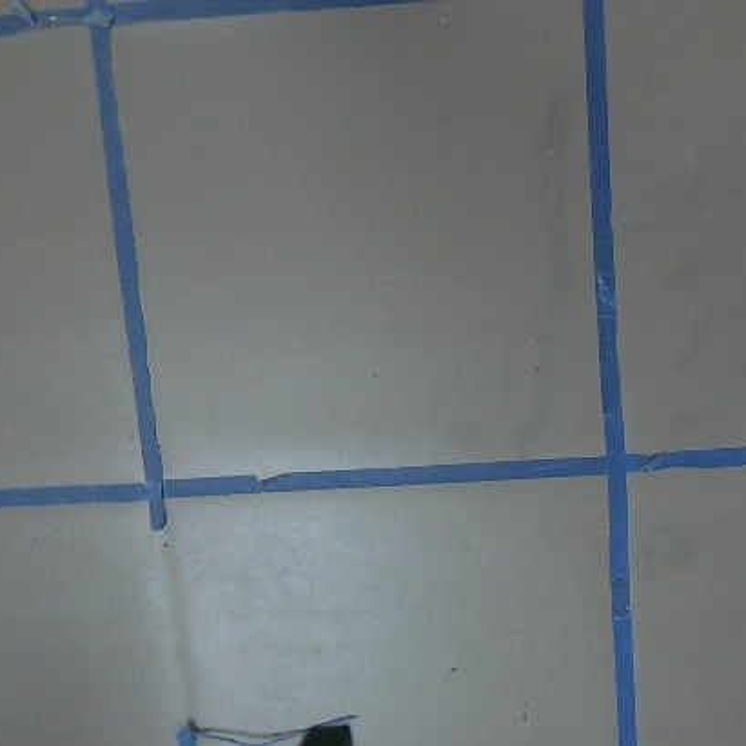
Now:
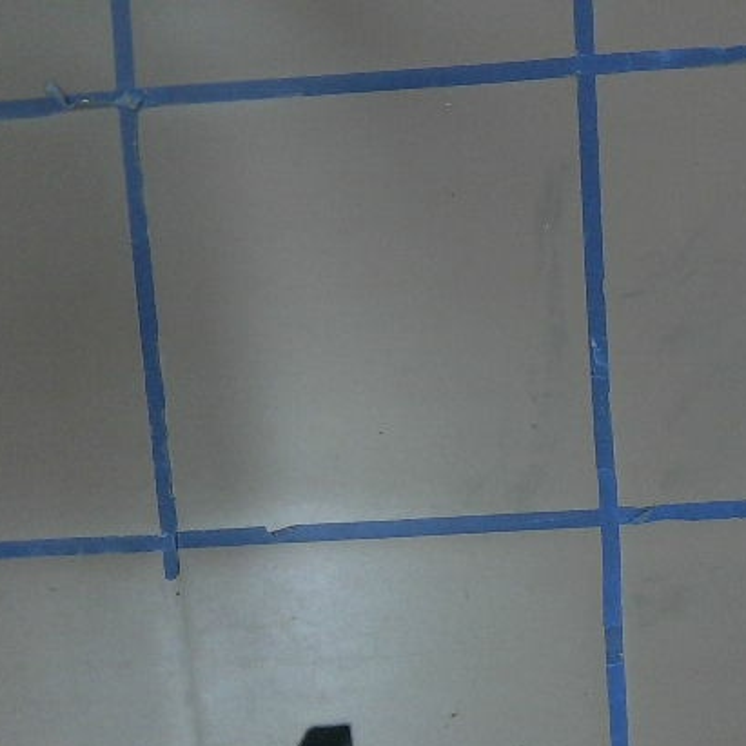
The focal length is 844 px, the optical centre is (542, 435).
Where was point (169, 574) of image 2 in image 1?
[156, 525]
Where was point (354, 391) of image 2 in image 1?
[347, 331]
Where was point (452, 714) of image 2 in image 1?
[453, 668]
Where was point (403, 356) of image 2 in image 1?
[398, 294]
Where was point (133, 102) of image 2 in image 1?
[104, 19]
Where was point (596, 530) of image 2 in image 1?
[601, 479]
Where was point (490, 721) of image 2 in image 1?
[492, 675]
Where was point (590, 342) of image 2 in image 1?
[597, 279]
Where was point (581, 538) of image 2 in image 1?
[586, 486]
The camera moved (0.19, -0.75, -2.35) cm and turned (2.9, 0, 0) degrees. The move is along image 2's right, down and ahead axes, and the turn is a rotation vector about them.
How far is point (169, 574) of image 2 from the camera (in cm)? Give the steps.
In image 1: (156, 525)
Lens distortion: small
With the camera's turn undone = (156, 525) rotated by (-2.9, 0, 0) degrees = (153, 568)
Parallax in x = 153 - 169 = -16 px
Pixels from centre = 153 - 542 = -389 px
Depth = (focal length * move right - pixels from centre * move ahead) / parallax = (844 * 0.19 - (-389) * (-2.35)) / (-16) = (160.36 - 914.15) / (-16) = -753.79 / (-16) = 47.1 cm
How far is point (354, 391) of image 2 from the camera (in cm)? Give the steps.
In image 1: (347, 331)
Lens distortion: small
With the camera's turn undone = (347, 331) rotated by (-2.9, 0, 0) degrees = (348, 374)
Parallax in y = 374 - 391 = -17 px
Pixels from centre = 374 - 435 = -61 px
Depth = (focal length * move down - pixels from centre * move ahead) / parallax = (844 * (-0.75) - (-61) * (-2.35)) / (-17) = (-633 - 143.35) / (-17) = -776.35 / (-17) = 45.7 cm
